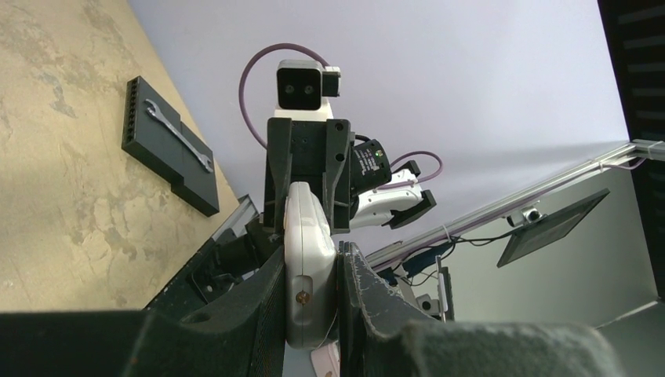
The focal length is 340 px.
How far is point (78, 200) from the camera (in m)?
0.362
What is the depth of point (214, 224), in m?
0.634
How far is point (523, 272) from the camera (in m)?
2.589
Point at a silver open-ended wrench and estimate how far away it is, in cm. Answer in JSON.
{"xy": [153, 109], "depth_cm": 54.0}
